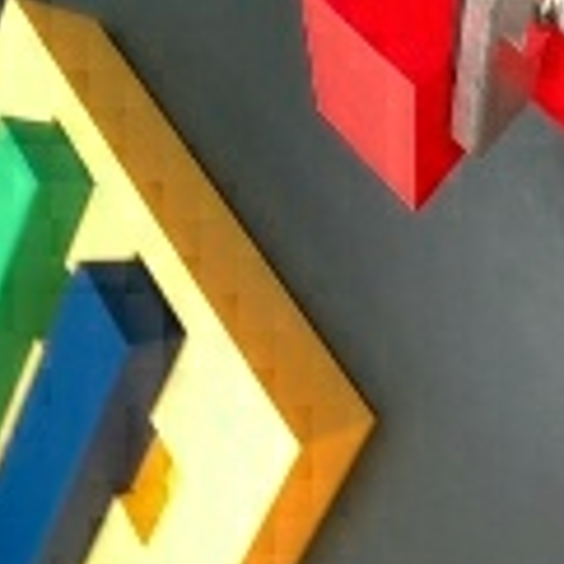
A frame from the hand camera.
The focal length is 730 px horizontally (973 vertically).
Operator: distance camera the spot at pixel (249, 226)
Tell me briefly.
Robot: 34.5cm, roughly.
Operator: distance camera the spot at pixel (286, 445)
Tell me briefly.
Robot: 26.3cm, roughly.
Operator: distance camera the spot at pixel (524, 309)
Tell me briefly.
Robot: 26.2cm, roughly.
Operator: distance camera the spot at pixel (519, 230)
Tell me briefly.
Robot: 26.2cm, roughly.
